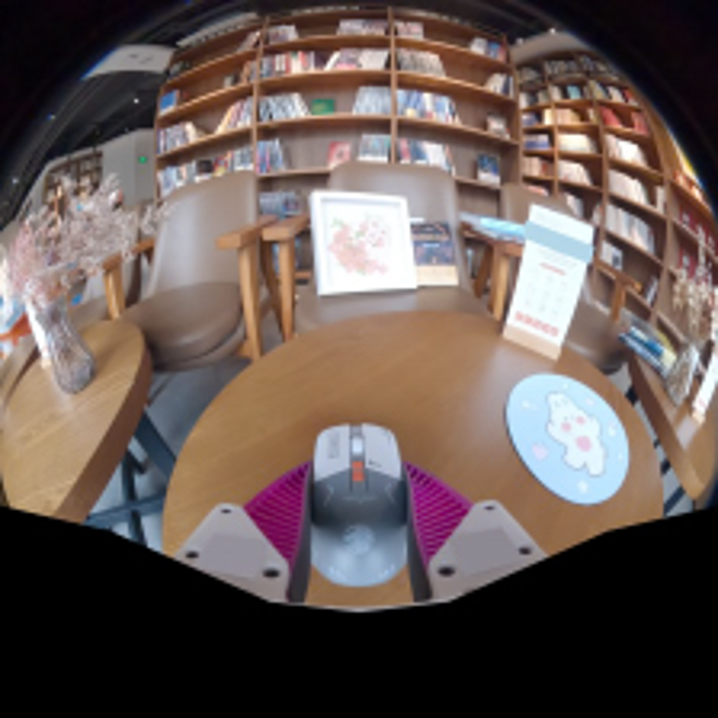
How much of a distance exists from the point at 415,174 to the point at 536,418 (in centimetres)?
89.0

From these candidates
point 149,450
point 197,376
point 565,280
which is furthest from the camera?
point 197,376

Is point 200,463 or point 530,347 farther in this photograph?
point 530,347

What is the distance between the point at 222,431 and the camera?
251 mm

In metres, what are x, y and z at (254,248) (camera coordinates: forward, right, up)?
(0.687, -0.285, 0.298)

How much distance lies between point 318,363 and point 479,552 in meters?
0.297

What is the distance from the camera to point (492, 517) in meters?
0.087

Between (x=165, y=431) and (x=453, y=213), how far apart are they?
1314mm

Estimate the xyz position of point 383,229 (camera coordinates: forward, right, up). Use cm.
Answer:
(73.8, 6.7, 36.6)

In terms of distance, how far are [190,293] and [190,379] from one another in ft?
1.591

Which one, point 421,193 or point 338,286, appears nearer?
point 338,286

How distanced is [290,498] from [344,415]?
16.7 centimetres

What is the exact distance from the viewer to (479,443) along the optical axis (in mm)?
246

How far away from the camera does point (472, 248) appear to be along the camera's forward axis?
5.717ft

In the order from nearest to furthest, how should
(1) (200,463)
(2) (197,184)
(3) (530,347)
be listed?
(1) (200,463), (3) (530,347), (2) (197,184)

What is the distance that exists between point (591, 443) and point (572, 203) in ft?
9.379

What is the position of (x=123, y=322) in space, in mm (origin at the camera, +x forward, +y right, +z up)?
(441, -515, 78)

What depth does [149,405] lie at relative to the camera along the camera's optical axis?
945 mm

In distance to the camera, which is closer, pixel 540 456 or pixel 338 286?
pixel 540 456

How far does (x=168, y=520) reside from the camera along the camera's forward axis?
16.2 cm

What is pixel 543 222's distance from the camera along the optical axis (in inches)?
11.52

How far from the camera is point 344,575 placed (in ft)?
0.411

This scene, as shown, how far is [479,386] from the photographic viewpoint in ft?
1.029
